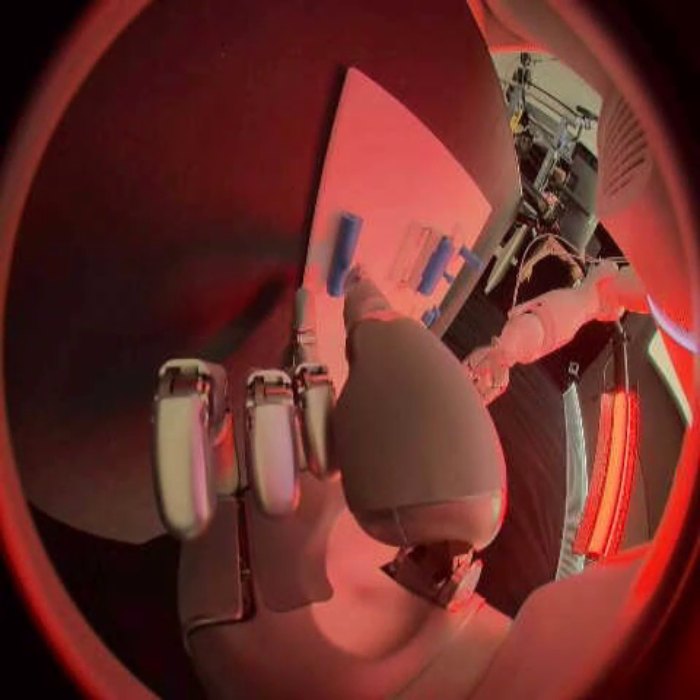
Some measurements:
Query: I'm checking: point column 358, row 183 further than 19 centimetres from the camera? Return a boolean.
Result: False
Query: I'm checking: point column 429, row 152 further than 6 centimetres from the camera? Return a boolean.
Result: True
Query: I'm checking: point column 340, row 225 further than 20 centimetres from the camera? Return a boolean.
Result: False
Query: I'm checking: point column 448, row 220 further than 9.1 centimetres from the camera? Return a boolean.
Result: True
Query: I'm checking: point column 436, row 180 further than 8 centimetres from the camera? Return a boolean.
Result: True
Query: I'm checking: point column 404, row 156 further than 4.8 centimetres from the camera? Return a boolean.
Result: True
